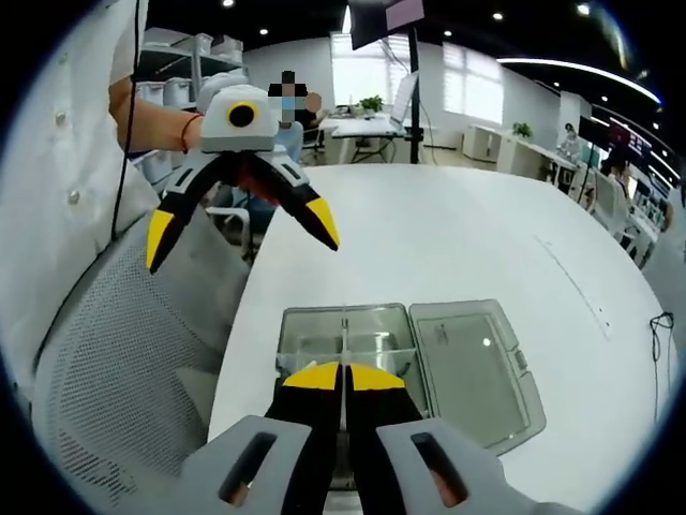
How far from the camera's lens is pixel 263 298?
279mm

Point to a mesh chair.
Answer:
[119,353]

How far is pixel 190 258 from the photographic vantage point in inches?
9.39

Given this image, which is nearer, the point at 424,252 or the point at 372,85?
the point at 424,252

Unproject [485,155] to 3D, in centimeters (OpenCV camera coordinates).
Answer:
(287.4, -218.9, 358.0)

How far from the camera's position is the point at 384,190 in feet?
1.733

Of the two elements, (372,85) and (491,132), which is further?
(372,85)

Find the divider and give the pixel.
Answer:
[345,340]

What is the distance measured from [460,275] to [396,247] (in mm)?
110

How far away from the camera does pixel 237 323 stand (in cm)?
24.9

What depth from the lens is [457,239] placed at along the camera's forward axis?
0.362 metres

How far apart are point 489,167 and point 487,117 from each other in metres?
1.556

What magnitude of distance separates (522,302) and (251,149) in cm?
38.8

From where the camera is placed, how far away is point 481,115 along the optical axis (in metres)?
3.506

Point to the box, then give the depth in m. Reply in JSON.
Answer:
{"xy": [312, 327], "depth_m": 0.217}

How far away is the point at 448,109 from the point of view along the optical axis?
362.2 centimetres

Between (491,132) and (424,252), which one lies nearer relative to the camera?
(424,252)

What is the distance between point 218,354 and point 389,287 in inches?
9.38

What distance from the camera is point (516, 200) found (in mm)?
510

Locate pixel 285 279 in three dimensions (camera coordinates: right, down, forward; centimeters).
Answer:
(-8.0, 2.3, 30.6)
